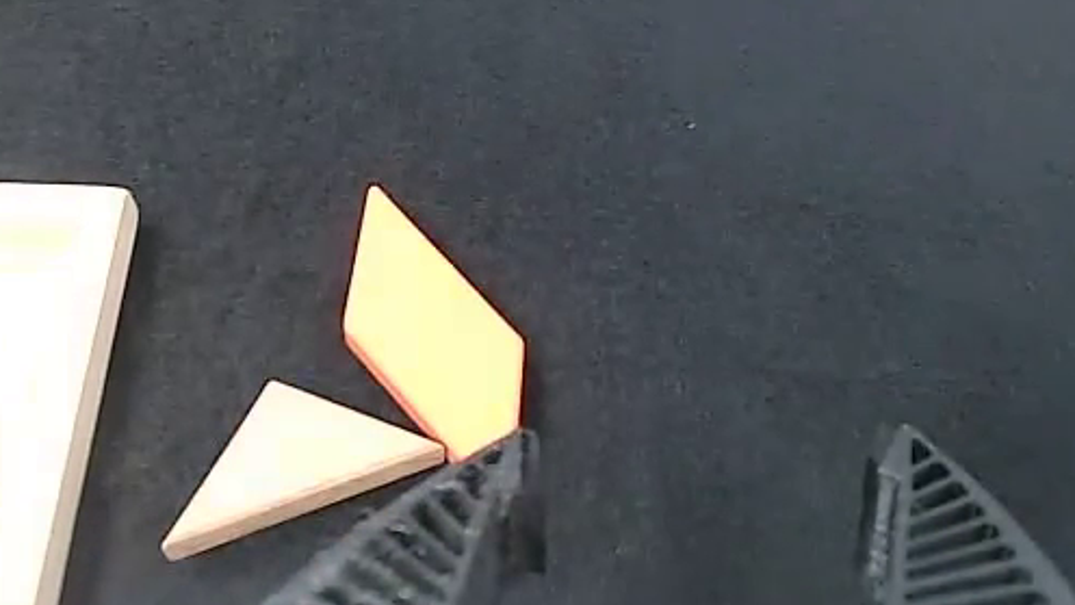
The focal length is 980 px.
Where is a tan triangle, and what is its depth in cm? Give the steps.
Location: (291, 465)
Edge pixels: (262, 389), (307, 513)
Size in the image = √((307 - 262)² + (513 - 389)²) = 132 px
True size ≈ 2.4 cm
Depth = focal length · true size / size in the image = 980 · 2.4 / 132 = 17.8 cm
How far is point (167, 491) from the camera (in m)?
0.170
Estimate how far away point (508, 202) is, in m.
0.206
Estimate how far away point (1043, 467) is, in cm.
19.1
